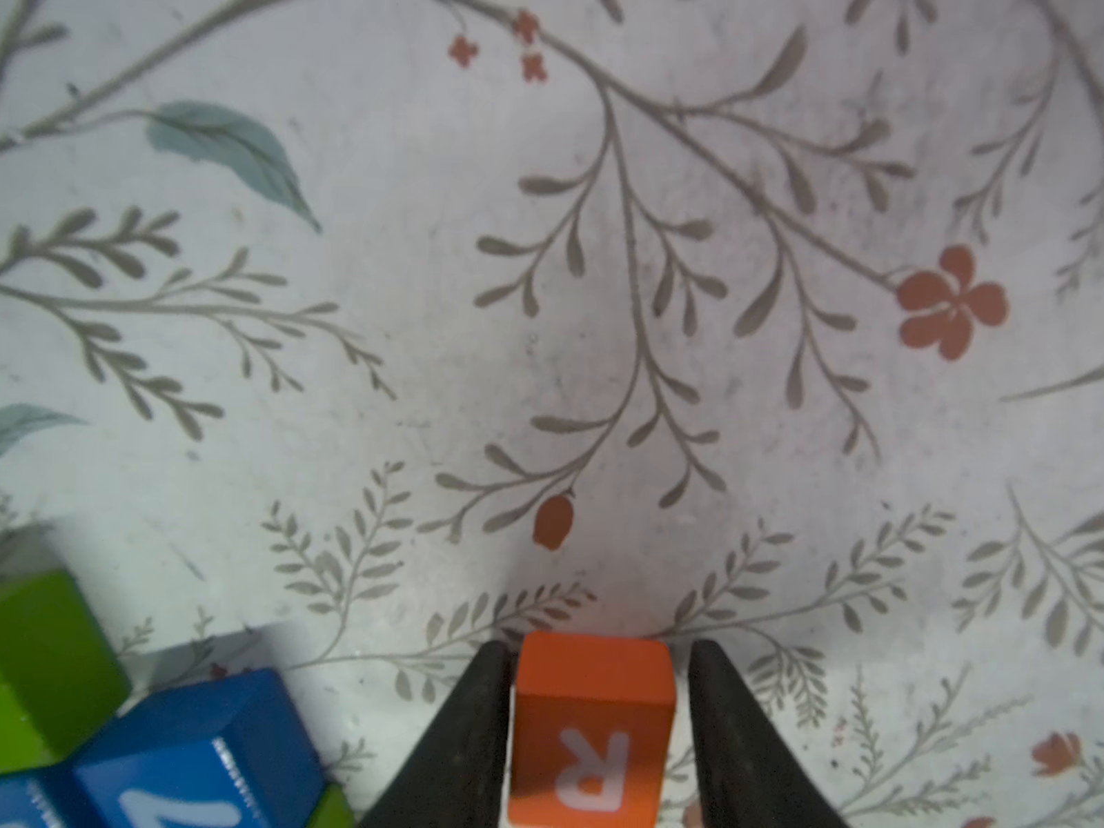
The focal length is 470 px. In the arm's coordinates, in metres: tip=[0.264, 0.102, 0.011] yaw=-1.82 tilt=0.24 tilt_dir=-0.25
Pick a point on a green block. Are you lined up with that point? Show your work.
Green block: pixel (56, 682)
Going straight down, the gripper lands at: (602, 673)
Error right in the picture ~ -0.101 m
Error up in the picture ~ 0.004 m
Picture right, in the arm's axes = (cos(yaw), sin(yaw)) = (cos(-1.82), sin(-1.82)) = (-0.247, -0.969)
Picture up, in the arm's axes = (-sin(yaw), cos(yaw)) = (0.969, -0.247)
Move = error right * picture right + error up * picture up = -0.101 * (-0.247, -0.969) + 0.004 * (0.969, -0.247) = (0.029, 0.097) m
New position = tip + move = (0.264, 0.102) + (0.029, 0.097) = (0.293, 0.199) m
Length of the move = sqrt(0.029**2 + 0.097**2) = 0.101 m
Lined up (within 0.02 m)? 0.101 >= 0.02, so no
